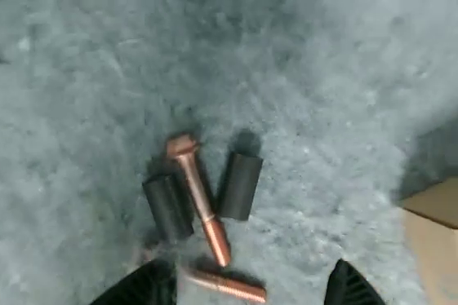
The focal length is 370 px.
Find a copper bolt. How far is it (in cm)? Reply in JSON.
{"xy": [183, 147], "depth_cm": 18.8}
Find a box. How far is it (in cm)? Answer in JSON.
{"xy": [431, 209], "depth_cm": 18.2}
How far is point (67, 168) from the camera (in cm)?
19.3
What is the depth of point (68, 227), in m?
0.199
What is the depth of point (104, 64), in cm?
18.5
